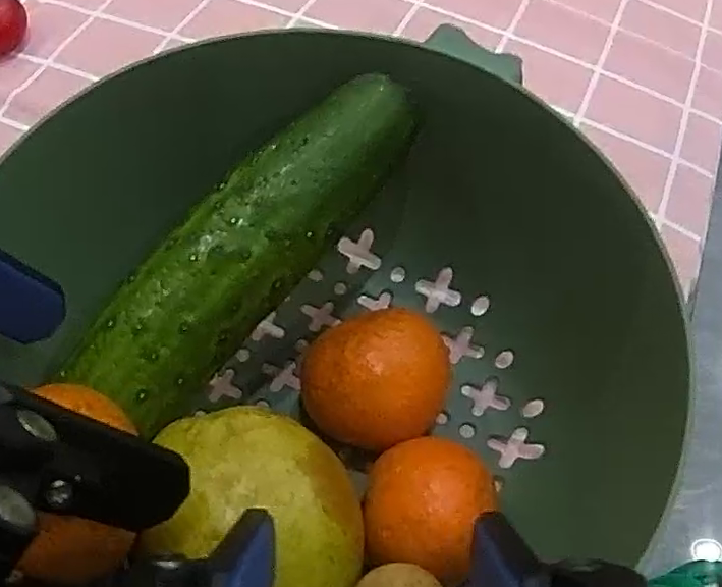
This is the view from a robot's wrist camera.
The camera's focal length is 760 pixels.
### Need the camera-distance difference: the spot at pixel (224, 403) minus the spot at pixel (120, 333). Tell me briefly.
The spot at pixel (224, 403) sits 5.0 centimeters further back.

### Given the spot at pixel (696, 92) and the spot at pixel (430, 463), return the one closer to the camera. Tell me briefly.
Should be the spot at pixel (430, 463).

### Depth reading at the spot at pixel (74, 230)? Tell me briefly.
Estimated at 22.6 centimeters.

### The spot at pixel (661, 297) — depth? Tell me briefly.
Around 19.2 centimeters.

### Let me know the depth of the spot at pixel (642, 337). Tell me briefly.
Somewhere near 19.8 centimeters.

